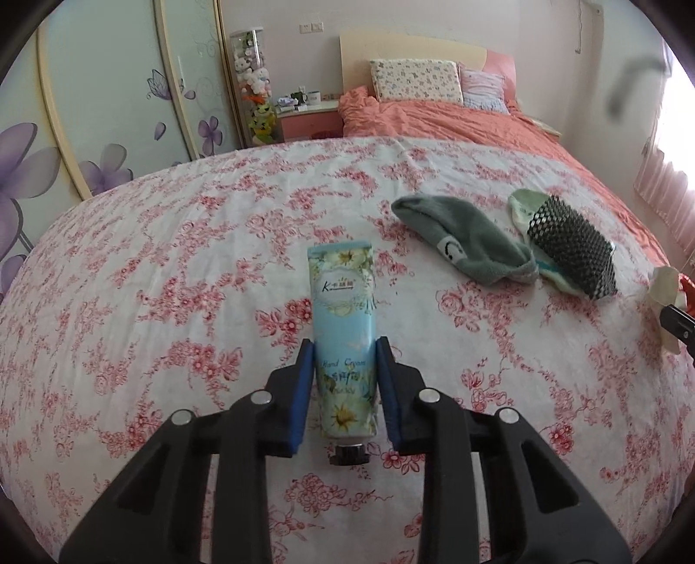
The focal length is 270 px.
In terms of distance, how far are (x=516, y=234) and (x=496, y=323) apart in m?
0.10

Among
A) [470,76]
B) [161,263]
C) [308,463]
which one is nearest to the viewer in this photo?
[308,463]

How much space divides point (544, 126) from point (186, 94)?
2730mm

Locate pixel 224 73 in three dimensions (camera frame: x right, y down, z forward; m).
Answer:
(-0.917, -1.584, 1.388)

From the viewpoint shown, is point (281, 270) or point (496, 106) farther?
point (496, 106)

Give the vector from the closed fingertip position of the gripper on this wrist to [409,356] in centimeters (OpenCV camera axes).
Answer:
(3.4, 0.4, 0.4)

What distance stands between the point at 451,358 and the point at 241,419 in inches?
4.33

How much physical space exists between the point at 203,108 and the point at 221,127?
0.30m

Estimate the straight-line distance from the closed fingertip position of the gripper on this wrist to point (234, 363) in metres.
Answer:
0.06

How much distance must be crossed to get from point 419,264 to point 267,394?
0.439ft

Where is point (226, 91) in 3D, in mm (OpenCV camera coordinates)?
(-913, -1478, 1502)

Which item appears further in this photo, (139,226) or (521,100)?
(521,100)

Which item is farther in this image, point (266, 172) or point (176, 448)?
point (266, 172)

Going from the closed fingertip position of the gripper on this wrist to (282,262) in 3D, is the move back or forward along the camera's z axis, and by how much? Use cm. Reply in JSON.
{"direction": "forward", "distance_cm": 5.3}

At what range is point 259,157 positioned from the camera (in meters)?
0.32

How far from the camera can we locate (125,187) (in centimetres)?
34.1

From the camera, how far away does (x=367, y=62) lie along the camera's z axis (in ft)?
4.68

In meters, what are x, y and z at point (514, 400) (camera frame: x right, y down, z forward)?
(0.090, 0.062, 0.112)

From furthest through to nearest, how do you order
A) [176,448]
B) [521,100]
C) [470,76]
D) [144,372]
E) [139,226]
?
[521,100] > [470,76] > [139,226] > [144,372] > [176,448]

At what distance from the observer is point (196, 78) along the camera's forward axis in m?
1.05

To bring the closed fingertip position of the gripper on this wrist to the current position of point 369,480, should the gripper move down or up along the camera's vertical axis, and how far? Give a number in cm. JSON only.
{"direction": "down", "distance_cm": 5.3}

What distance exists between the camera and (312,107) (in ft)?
5.00

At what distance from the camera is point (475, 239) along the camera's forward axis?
6.50 inches

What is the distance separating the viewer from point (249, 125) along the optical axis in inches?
68.81

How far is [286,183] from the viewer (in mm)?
260

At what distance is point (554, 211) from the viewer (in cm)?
17.0

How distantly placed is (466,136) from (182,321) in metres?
1.38
